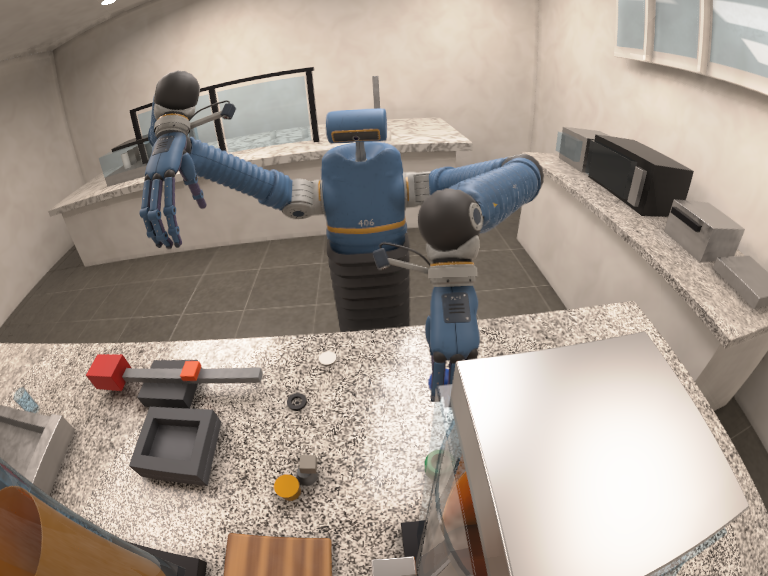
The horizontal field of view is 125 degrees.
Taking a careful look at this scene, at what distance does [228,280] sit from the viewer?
304.3 centimetres

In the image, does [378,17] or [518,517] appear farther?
[378,17]

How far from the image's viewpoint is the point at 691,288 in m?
1.231

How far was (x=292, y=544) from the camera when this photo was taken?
1.947 feet

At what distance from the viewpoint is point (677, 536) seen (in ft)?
0.377

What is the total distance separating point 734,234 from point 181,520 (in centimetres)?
273.7

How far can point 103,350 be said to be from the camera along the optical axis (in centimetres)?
108.5

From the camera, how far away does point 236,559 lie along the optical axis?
1.812 ft

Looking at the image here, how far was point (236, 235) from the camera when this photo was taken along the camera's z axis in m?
3.532

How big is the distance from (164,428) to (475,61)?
5050 millimetres

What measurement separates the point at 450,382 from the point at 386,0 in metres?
4.819

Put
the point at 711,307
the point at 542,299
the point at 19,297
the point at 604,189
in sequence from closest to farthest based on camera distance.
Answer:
1. the point at 711,307
2. the point at 604,189
3. the point at 542,299
4. the point at 19,297

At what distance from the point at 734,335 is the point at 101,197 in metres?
5.158

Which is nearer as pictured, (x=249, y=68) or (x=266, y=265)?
(x=266, y=265)

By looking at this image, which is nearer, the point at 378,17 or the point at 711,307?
the point at 711,307

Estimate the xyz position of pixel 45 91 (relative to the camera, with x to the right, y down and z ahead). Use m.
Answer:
(-5.210, -3.024, 2.990)

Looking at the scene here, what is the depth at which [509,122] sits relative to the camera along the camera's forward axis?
14.848ft

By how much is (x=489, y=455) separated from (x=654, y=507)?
11.3 centimetres

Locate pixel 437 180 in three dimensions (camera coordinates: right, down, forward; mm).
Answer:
(180, -363, 1143)

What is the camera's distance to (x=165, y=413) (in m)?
0.807

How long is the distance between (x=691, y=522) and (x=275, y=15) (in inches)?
202.93

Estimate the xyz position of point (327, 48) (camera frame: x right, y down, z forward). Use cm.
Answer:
(-72.9, -308.9, 378.4)

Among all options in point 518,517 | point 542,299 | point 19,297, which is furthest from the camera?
point 19,297
